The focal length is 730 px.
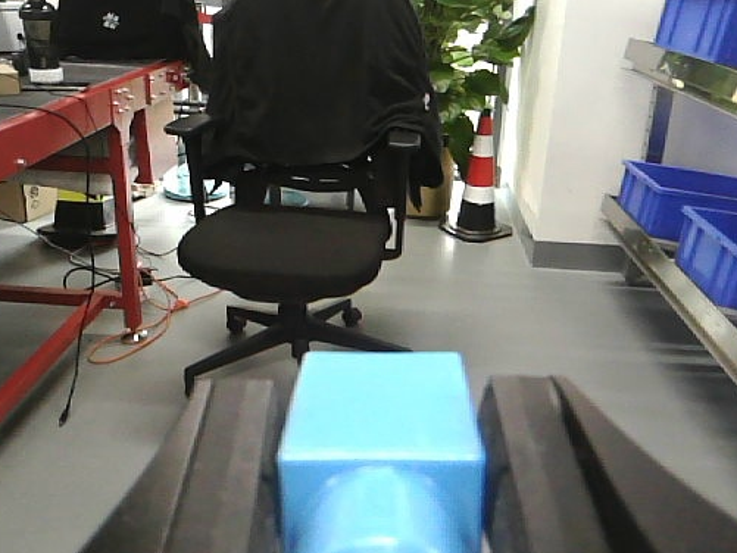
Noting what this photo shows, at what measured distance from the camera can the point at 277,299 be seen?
1.691 meters

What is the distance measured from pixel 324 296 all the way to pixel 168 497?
159.9 centimetres

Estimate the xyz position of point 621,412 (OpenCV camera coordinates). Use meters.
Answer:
(0.654, 0.351, 1.915)

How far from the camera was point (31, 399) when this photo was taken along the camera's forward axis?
192.4 centimetres

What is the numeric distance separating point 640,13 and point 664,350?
41.97 inches

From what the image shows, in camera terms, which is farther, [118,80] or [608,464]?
[118,80]

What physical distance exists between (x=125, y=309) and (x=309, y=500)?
2.163 metres

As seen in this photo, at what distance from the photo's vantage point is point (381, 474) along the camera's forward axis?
90 mm

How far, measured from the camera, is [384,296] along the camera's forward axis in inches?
97.46

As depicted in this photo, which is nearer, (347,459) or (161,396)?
(347,459)

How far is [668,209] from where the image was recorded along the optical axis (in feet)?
6.741

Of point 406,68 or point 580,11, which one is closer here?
point 406,68

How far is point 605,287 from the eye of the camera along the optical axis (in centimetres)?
257.0

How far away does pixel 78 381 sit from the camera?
6.543 feet

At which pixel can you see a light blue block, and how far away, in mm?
(381, 419), 97 mm

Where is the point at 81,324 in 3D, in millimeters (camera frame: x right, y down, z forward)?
(-781, 129, 2018)

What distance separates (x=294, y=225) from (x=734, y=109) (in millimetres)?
1072

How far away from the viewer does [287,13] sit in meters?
1.885
